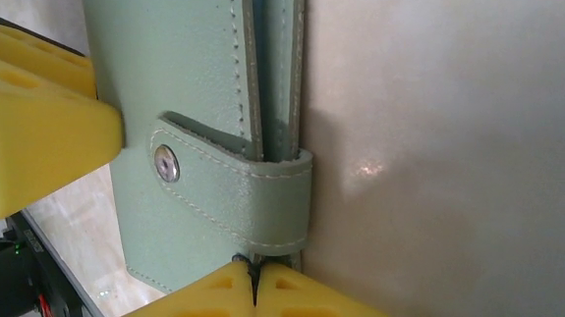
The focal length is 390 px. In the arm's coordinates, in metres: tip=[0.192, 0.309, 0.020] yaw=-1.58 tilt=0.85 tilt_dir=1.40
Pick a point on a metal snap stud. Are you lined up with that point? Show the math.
Metal snap stud: at (166, 161)
Spot straight below the gripper: (286, 266)
Offset right in the image ≈ -0.026 m
Offset up in the image ≈ 0.027 m
Image right, in the arm's axes = (cos(yaw), sin(yaw)) = (cos(-1.58), sin(-1.58)) = (-0.009, -1.000)
Image up, in the arm's axes = (-sin(yaw), cos(yaw)) = (1.000, -0.009)
Move = offset right × image right + offset up × image up = -0.026 × (-0.009, -1.000) + 0.027 × (1.000, -0.009) = (0.027, 0.026) m
Target = tip + move = (0.192, 0.309) + (0.027, 0.026) = (0.219, 0.335) m
Distance to move = √(0.027² + 0.026²) = 0.037 m
Lined up (within 0.02 m)? 0.037 ≥ 0.02, so no
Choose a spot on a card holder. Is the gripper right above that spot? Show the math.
Card holder: at (194, 16)
Spot straight below the gripper: (286, 266)
Offset right in the image ≈ -0.018 m
Offset up in the image ≈ 0.062 m
Image right, in the arm's axes = (cos(yaw), sin(yaw)) = (cos(-1.58), sin(-1.58)) = (-0.009, -1.000)
Image up, in the arm's axes = (-sin(yaw), cos(yaw)) = (1.000, -0.009)
Move = offset right × image right + offset up × image up = -0.018 × (-0.009, -1.000) + 0.062 × (1.000, -0.009) = (0.062, 0.017) m
Target = tip + move = (0.192, 0.309) + (0.062, 0.017) = (0.254, 0.326) m
Distance to move = √(0.062² + 0.017²) = 0.064 m
Lined up (within 0.02 m)? 0.064 ≥ 0.02, so no
